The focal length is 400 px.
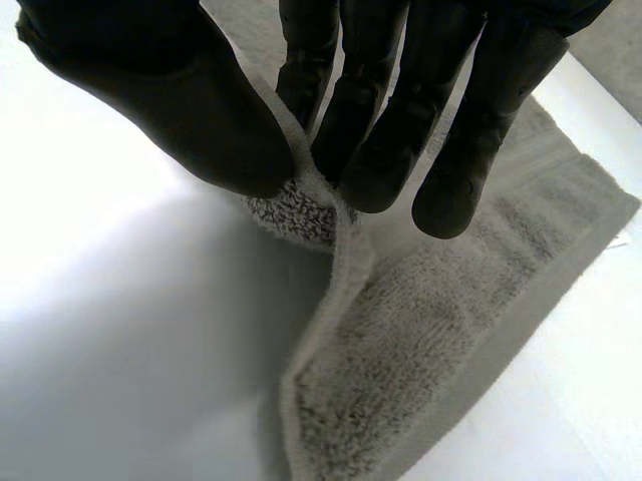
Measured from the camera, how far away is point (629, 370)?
0.871 ft

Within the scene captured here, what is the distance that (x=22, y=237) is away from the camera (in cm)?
18.1

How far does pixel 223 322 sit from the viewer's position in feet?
0.63

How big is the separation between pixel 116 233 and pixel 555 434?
0.26 metres

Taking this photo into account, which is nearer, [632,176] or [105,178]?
[105,178]

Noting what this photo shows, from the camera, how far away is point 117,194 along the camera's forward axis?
0.20m

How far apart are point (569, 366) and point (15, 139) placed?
1.135ft

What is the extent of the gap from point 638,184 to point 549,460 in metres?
0.38

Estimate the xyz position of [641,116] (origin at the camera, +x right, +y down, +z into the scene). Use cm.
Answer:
(46.4, -17.3, 56.1)

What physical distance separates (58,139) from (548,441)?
1.034 feet

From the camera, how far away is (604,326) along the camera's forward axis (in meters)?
0.28

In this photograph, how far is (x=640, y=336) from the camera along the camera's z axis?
28.6cm

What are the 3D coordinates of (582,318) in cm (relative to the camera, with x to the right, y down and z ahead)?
(18.5, 5.7, 27.4)

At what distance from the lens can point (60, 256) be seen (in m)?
0.18

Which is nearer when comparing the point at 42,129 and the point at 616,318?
the point at 42,129

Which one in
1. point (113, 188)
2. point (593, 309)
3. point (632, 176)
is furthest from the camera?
point (632, 176)

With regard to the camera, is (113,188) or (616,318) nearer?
(113,188)

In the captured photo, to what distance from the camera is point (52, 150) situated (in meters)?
0.20

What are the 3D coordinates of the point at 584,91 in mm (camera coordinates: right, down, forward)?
(365, -200, 536)

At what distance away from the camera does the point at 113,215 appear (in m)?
0.20

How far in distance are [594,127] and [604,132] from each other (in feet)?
0.06

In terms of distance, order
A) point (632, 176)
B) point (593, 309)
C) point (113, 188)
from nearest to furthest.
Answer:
point (113, 188), point (593, 309), point (632, 176)

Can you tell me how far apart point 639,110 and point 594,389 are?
0.51 metres
